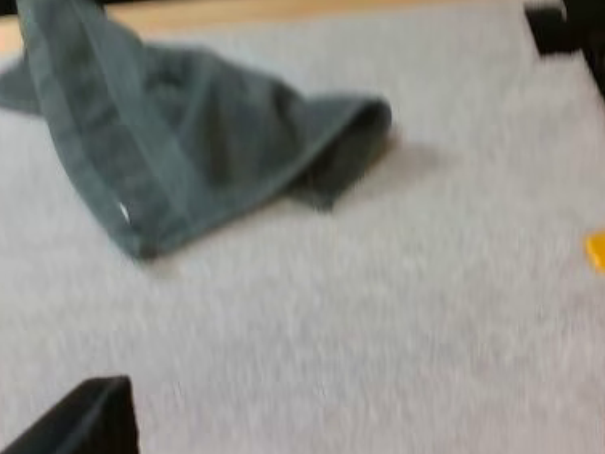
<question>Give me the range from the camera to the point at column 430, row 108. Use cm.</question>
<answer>64.9</answer>
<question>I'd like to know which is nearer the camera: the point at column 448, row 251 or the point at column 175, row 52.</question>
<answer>point at column 448, row 251</answer>
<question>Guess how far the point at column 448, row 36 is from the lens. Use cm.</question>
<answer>71.8</answer>
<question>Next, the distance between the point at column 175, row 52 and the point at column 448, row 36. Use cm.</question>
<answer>20.5</answer>
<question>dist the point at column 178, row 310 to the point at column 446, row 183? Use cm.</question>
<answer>17.8</answer>
